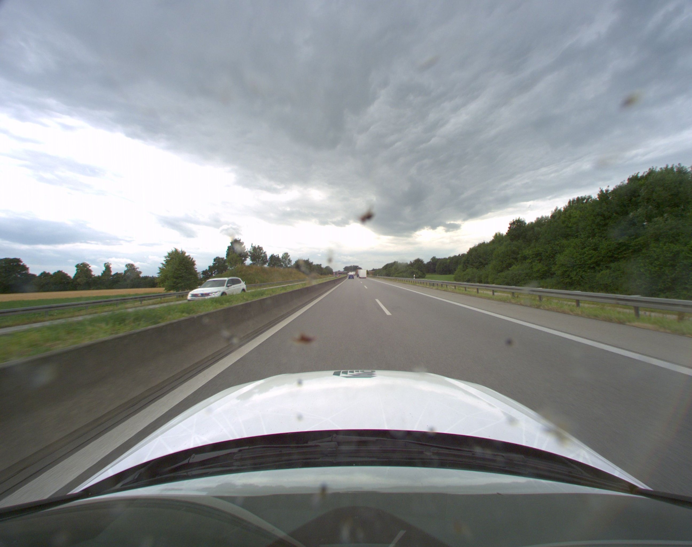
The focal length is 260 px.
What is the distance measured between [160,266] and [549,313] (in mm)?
58037

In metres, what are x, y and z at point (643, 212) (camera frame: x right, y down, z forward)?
(35.28, -7.10, 31.27)

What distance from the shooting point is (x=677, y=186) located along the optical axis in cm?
2941

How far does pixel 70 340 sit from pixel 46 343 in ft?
0.65

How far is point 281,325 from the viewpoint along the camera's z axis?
7913mm

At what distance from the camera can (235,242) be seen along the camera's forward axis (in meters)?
65.0

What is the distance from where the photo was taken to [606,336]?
19.2 ft

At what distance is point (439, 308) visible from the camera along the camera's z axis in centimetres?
1110

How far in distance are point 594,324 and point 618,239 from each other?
38555 millimetres

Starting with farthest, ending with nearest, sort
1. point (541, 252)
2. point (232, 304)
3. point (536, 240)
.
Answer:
point (536, 240), point (541, 252), point (232, 304)

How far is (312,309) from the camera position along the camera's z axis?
11.4 meters

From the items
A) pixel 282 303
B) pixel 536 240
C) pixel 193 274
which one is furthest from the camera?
pixel 536 240

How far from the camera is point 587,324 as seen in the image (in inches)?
285

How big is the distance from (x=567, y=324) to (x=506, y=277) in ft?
155

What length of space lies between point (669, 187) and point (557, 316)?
38.8 metres

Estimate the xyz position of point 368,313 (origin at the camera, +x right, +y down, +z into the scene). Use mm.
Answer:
(678, 1584, 9939)

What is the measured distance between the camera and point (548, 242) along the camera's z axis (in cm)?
4524

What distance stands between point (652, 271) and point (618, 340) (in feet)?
106

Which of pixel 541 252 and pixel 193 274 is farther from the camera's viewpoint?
pixel 541 252

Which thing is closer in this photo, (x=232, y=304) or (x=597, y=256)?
(x=232, y=304)

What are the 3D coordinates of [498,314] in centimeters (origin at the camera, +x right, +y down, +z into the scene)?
(517, 148, 908)

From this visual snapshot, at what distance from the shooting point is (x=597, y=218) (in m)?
37.8

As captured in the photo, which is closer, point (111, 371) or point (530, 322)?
point (111, 371)
